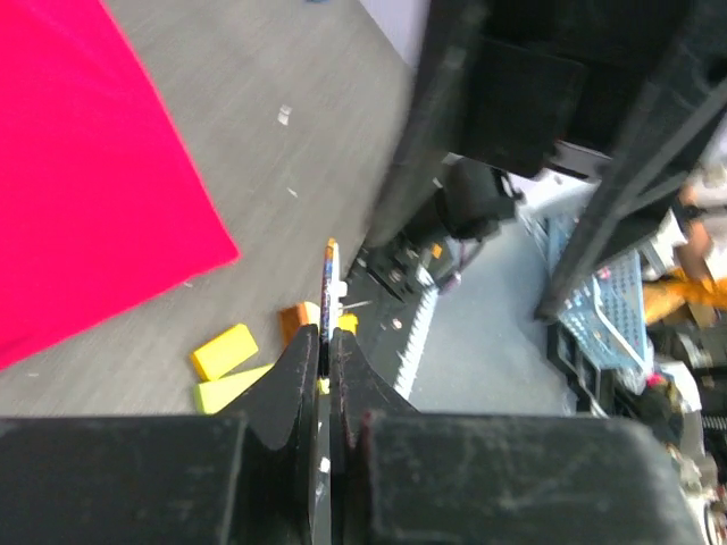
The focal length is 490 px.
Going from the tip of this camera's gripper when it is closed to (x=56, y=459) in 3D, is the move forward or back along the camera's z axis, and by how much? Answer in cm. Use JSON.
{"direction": "back", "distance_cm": 11.8}

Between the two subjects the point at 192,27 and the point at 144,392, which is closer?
the point at 144,392

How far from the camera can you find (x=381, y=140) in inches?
25.15

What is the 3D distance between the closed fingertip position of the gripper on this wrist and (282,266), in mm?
322

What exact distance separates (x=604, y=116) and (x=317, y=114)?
417 mm

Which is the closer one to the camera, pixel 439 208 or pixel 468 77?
pixel 468 77

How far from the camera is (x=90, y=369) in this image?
1.044 ft

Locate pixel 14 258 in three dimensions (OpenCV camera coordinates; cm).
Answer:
(-22.6, -0.9, 30.0)

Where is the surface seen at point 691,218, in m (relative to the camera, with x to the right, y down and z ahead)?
(0.875, -0.145, 1.368)

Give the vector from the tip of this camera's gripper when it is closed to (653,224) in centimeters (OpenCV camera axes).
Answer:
(11.9, -3.6, 3.7)

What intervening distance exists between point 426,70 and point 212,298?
0.954 ft

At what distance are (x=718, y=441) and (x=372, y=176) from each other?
349.7 centimetres

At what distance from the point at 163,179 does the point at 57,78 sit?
10.3cm

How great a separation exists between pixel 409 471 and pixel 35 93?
1.343 ft

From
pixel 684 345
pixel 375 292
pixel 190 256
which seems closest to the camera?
pixel 190 256

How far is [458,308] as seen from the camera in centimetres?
66.2

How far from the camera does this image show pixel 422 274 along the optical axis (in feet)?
2.007

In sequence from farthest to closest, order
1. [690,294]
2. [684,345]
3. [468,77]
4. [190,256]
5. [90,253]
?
1. [684,345]
2. [690,294]
3. [190,256]
4. [90,253]
5. [468,77]

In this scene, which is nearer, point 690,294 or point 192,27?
point 192,27

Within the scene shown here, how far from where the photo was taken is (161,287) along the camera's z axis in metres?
0.368

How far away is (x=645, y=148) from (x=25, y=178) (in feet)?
1.164

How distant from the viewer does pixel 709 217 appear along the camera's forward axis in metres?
1.409

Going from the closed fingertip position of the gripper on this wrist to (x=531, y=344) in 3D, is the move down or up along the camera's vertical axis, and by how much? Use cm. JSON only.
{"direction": "down", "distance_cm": 9.4}

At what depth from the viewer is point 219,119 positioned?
454mm

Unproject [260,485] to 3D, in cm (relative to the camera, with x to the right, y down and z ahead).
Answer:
(-1.0, 2.1, 4.7)

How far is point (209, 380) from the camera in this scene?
370 mm

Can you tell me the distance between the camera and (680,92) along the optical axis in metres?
0.142
